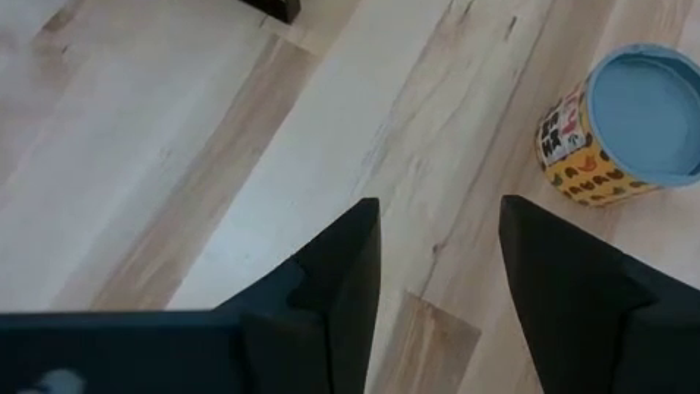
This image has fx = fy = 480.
Q1. Measured only along the gripper's pointing direction, how far away from the fingertips is the yellow can @ (634, 132)? I need it in cm.
A1. That'd be 9.4 cm.

Q2. gripper axis vs the yellow can @ (634, 132): inside 5 cm? Return a boolean.
A2. False

